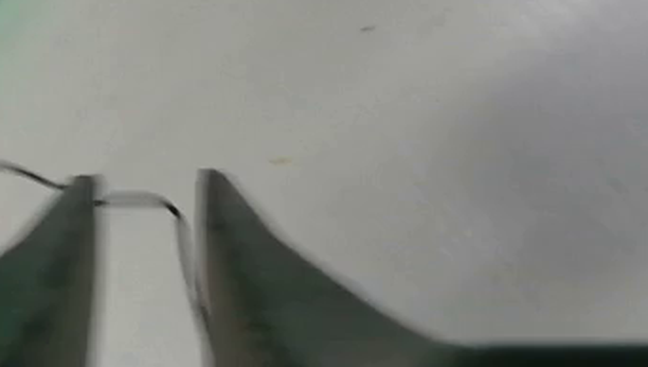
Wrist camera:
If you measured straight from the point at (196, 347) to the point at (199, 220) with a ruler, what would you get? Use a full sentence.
The point at (199, 220) lies at a distance from the point at (196, 347) of about 0.056 meters.
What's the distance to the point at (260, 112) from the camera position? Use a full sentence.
The distance between the lens and the point at (260, 112) is 0.330 meters.
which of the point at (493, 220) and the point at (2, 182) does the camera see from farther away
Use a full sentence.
In this photo, of the point at (493, 220) and the point at (2, 182), the more distant one is the point at (2, 182).
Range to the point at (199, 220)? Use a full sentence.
The z-distance from the camera to the point at (199, 220) is 0.346 meters.
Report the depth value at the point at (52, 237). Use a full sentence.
The z-distance from the camera to the point at (52, 237) is 0.103 meters.
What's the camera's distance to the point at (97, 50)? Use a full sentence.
From the look of it, the point at (97, 50) is 0.351 meters from the camera.
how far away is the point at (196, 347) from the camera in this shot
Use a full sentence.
From where the picture was taken, the point at (196, 347) is about 0.356 meters away.
